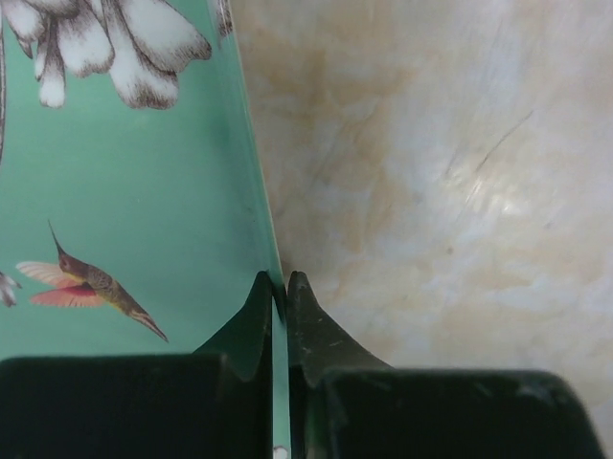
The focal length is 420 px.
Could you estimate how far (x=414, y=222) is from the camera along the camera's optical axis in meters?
0.13

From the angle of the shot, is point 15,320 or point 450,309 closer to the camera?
point 450,309

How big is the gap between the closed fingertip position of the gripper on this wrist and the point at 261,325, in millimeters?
55

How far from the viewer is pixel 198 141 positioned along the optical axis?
12.9 cm

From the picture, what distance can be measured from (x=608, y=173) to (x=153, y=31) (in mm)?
131

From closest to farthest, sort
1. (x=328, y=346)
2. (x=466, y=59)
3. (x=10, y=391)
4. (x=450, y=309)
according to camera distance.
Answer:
1. (x=10, y=391)
2. (x=328, y=346)
3. (x=466, y=59)
4. (x=450, y=309)

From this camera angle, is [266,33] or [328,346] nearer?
[328,346]

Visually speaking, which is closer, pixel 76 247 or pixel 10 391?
pixel 10 391

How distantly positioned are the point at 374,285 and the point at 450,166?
49mm

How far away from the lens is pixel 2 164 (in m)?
0.15

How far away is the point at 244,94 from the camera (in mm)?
119

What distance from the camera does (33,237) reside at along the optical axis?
0.532 feet

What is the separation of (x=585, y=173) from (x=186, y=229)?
125 millimetres

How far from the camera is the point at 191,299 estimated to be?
166 mm

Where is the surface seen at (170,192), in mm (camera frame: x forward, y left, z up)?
(140, 47, 13)

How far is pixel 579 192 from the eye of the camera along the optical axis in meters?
0.12

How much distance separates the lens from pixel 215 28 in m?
0.11

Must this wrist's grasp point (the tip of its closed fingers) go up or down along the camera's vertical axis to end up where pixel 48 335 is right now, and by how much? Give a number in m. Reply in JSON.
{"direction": "down", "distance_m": 0.032}

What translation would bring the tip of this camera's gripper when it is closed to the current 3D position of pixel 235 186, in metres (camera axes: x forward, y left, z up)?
(-0.013, 0.016, 0.033)

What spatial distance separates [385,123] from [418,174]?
0.02 metres

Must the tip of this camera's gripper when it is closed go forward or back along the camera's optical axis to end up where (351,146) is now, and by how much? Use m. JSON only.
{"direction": "back", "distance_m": 0.026}

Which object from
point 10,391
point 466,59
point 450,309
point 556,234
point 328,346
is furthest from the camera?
point 450,309

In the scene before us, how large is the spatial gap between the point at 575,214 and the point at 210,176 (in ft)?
0.36

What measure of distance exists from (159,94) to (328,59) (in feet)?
0.17

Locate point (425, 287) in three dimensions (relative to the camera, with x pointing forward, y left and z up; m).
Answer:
(0.145, -0.041, -0.020)

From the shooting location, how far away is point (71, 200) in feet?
0.49

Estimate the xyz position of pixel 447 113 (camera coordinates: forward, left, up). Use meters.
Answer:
(0.114, -0.038, 0.031)
